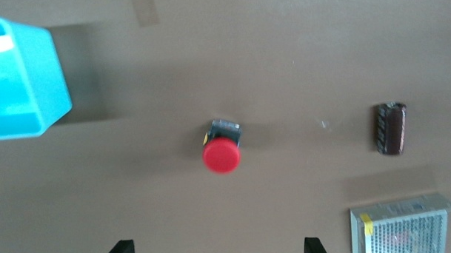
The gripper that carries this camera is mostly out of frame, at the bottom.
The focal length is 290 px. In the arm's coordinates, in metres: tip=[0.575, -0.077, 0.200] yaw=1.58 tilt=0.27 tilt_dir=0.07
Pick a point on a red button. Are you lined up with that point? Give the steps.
Red button: at (221, 150)
Spot straight below the gripper: (226, 152)
Gap right in the picture ≈ -0.004 m
Gap up in the picture ≈ 0.002 m
Picture right, in the arm's axes = (cos(yaw), sin(yaw)) = (cos(1.58), sin(1.58)) = (-0.009, 1.000)
Picture up, in the arm's axes = (-sin(yaw), cos(yaw)) = (-1.000, -0.009)
Move = gap right × picture right + gap up × picture up = -0.004 × (-0.009, 1.000) + 0.002 × (-1.000, -0.009) = (-0.002, -0.004) m
New position = tip + move = (0.575, -0.077) + (-0.002, -0.004) = (0.573, -0.081) m
Distance to move = √((-0.002)² + (-0.004)²) = 0.004 m
Lined up (within 0.02 m)? 0.004 < 0.02, so yes
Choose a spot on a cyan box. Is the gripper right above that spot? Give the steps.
Cyan box: at (34, 79)
Spot straight below the gripper: (226, 152)
Gap right in the picture ≈ -0.182 m
Gap up in the picture ≈ 0.076 m
Picture right, in the arm's axes = (cos(yaw), sin(yaw)) = (cos(1.58), sin(1.58)) = (-0.009, 1.000)
Picture up, in the arm's axes = (-sin(yaw), cos(yaw)) = (-1.000, -0.009)
Move = gap right × picture right + gap up × picture up = -0.182 × (-0.009, 1.000) + 0.076 × (-1.000, -0.009) = (-0.074, -0.183) m
New position = tip + move = (0.575, -0.077) + (-0.074, -0.183) = (0.501, -0.260) m
Distance to move = √((-0.074)² + (-0.183)²) = 0.197 m
Lined up (within 0.02 m)? 0.197 ≥ 0.02, so no
